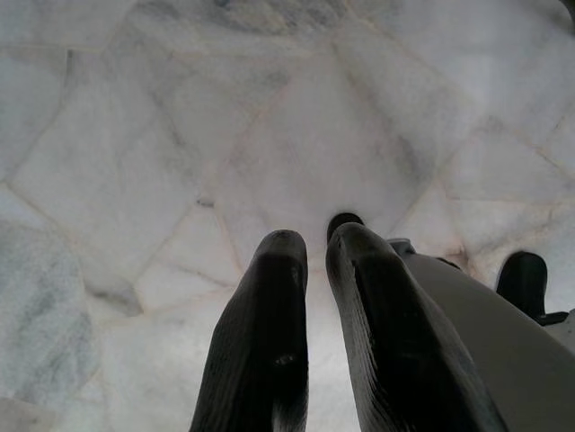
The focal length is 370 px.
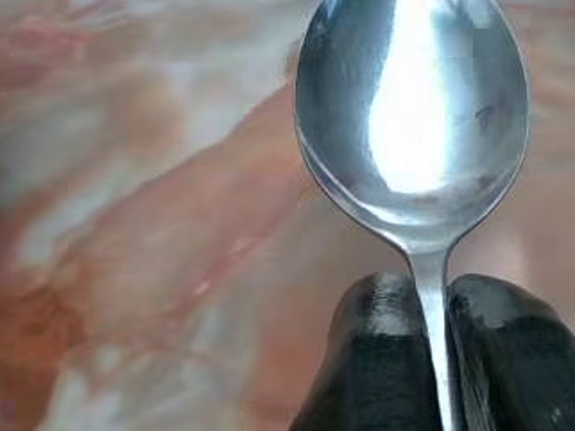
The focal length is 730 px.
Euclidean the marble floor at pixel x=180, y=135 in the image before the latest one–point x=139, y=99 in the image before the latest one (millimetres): 106
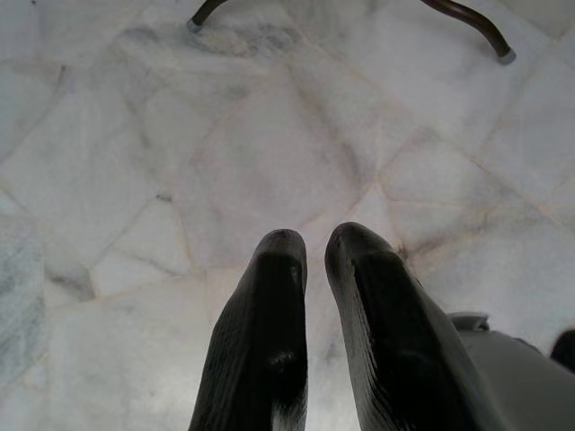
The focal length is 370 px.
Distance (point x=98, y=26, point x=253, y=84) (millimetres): 417
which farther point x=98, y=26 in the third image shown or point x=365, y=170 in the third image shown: point x=98, y=26 in the third image shown
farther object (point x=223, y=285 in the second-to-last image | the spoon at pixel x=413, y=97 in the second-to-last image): point x=223, y=285 in the second-to-last image
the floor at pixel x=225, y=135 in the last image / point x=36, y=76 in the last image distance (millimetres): 497
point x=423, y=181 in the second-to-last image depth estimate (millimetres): 126
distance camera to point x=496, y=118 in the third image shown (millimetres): 690
